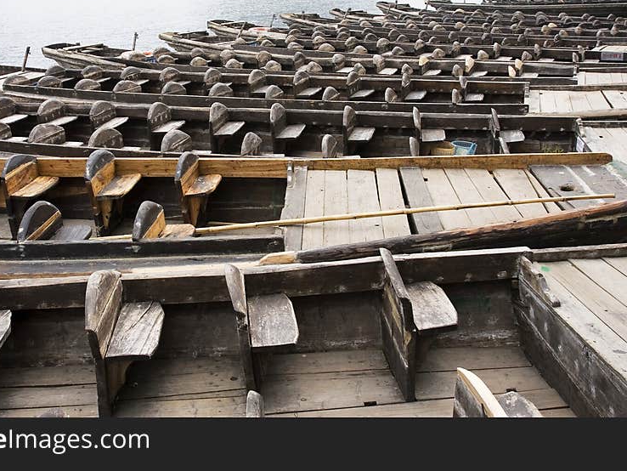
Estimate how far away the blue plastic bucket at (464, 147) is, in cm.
726.2
